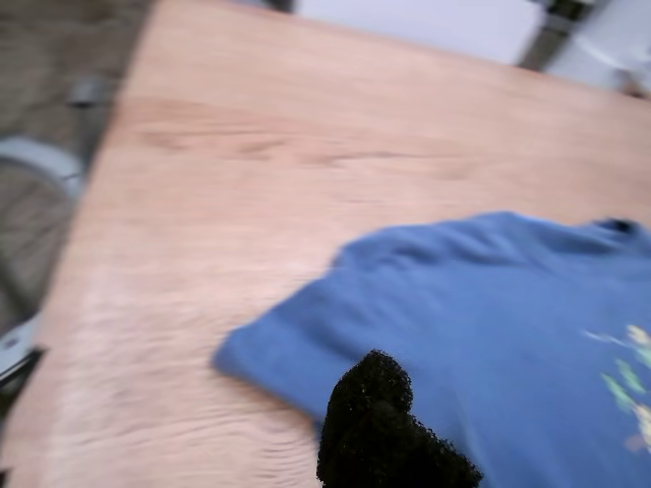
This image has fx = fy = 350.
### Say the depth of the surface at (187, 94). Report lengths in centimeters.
From the lens, the surface at (187, 94) is about 35.3 cm away.

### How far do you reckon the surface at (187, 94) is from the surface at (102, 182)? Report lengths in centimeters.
From the surface at (187, 94) to the surface at (102, 182) it is 12.9 cm.

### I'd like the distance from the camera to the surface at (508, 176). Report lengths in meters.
The distance from the camera to the surface at (508, 176) is 0.399 m.

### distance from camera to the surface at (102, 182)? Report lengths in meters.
From where the picture was taken, the surface at (102, 182) is about 0.280 m away.

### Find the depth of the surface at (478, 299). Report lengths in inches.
The range from the camera to the surface at (478, 299) is 11.6 in.

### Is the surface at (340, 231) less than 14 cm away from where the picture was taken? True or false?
false

